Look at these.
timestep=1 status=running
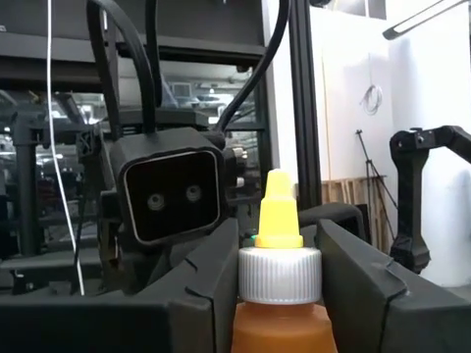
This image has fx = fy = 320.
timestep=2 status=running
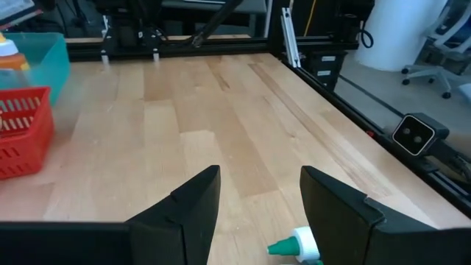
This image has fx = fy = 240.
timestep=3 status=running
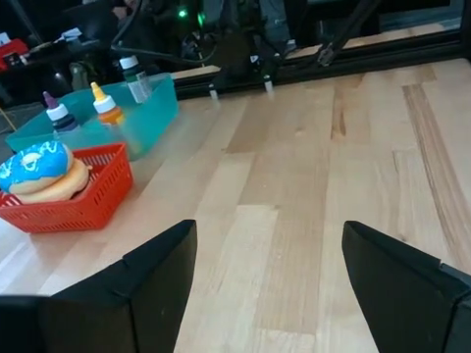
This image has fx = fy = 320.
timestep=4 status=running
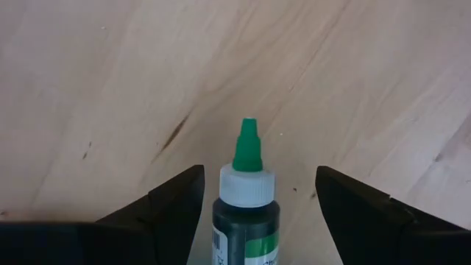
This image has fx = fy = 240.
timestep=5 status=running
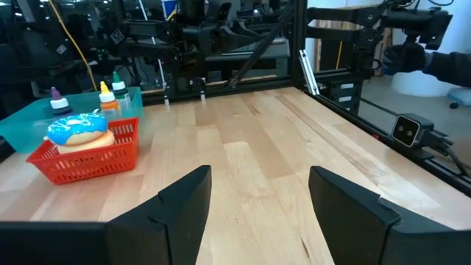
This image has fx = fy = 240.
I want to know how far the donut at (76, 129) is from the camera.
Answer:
About 35.8 cm.
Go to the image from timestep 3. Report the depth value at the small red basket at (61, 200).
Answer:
About 35.1 cm.
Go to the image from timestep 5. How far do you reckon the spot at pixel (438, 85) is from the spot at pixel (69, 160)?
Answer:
About 366.2 cm.
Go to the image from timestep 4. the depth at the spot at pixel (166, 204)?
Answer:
About 6.8 cm.
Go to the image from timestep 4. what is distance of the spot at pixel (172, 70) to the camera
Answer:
About 12.8 cm.
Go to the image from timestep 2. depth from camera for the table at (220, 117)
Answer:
About 38.1 cm.
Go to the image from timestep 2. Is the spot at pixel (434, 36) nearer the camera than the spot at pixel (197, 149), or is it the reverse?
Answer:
The spot at pixel (197, 149).
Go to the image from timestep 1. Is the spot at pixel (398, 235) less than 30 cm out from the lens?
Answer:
No.
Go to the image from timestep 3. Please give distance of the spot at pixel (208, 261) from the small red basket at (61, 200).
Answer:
About 18.4 cm.
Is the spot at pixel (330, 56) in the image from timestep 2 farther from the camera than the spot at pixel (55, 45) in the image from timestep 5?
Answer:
No.
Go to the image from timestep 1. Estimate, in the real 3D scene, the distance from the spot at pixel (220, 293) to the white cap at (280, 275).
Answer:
About 2.5 cm.
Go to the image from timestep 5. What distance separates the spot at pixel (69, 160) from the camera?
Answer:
About 36.4 cm.
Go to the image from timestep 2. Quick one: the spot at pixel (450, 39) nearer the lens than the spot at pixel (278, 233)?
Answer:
No.
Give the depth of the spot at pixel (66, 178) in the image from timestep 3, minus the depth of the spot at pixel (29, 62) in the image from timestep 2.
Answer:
-6.4 cm.
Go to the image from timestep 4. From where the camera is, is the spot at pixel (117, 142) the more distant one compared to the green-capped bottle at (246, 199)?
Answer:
Yes.
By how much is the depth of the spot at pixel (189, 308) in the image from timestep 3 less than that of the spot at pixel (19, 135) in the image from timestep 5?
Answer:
20.8 cm.
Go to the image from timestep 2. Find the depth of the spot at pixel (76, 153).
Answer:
About 29.5 cm.
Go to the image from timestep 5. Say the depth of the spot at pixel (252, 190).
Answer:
About 34.2 cm.
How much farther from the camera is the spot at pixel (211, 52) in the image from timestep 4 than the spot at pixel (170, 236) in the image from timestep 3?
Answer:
3.7 cm.
